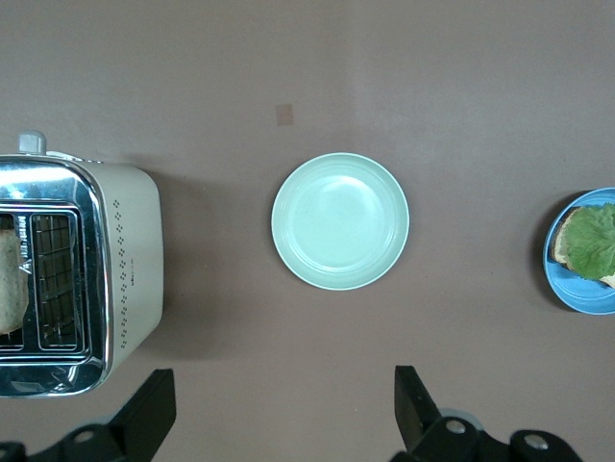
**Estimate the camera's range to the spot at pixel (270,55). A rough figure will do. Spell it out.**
five hundred twenty-three millimetres

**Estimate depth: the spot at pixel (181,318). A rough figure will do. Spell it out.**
five hundred sixty-six millimetres

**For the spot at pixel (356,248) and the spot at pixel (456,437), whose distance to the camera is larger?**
the spot at pixel (356,248)

